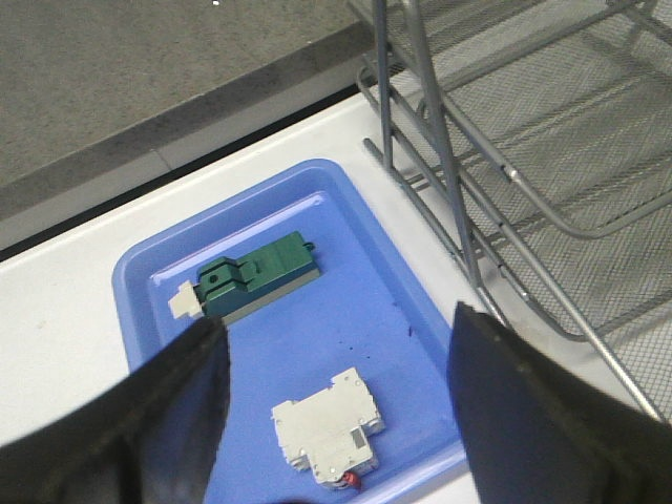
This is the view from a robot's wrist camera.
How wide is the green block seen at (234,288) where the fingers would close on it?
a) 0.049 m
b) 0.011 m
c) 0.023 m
a
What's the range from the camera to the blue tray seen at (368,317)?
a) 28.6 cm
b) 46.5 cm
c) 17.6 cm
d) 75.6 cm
b
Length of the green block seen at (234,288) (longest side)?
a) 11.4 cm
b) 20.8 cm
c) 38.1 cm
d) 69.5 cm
a
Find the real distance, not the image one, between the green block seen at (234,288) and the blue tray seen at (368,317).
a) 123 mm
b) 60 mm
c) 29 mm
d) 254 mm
a
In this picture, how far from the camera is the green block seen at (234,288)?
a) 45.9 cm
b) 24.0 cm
a
